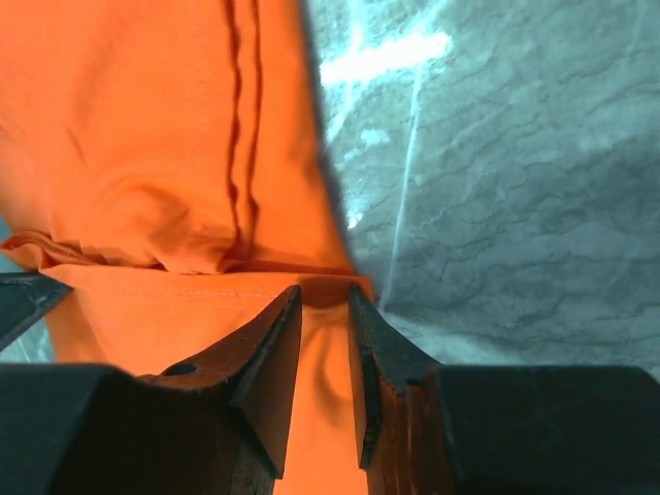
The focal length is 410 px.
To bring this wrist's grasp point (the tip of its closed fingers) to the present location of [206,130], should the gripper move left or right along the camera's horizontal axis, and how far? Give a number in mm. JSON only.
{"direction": "left", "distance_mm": 41}

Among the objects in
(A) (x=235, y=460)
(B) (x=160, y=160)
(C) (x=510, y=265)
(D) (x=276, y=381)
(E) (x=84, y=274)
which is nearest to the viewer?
(A) (x=235, y=460)

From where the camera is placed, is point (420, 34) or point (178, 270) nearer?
point (420, 34)

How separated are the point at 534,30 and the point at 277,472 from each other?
129 mm

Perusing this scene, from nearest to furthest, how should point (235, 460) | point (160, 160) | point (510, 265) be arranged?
1. point (235, 460)
2. point (510, 265)
3. point (160, 160)

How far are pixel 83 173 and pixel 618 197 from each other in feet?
0.67

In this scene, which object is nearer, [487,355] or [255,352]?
[255,352]

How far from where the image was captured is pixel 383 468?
0.226 ft

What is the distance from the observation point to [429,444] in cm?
3.8

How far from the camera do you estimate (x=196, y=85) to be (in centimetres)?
13.8

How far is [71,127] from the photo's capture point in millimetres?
173

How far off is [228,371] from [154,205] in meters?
0.11

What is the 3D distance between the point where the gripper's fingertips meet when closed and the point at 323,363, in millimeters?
34

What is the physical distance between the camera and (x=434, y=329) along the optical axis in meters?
0.14

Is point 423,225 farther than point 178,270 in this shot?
No

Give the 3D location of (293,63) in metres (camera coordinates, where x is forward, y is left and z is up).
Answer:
(0.123, 0.014, 0.055)

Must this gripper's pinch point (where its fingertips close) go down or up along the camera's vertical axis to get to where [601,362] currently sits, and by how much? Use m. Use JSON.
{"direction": "down", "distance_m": 0.018}

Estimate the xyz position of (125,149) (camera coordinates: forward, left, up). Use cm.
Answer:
(16.3, 8.6, 3.9)

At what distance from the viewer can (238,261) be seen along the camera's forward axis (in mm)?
159

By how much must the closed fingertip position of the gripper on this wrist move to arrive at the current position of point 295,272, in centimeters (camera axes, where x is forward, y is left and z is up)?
(0.3, 1.1, 0.8)

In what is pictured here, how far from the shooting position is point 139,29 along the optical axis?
13.8 cm

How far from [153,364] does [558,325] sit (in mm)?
197

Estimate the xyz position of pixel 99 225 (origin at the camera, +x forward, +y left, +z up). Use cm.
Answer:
(18.6, 11.0, 0.9)

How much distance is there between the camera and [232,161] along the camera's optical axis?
0.475 ft

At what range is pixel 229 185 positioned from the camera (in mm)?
147

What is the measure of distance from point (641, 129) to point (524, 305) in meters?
0.06
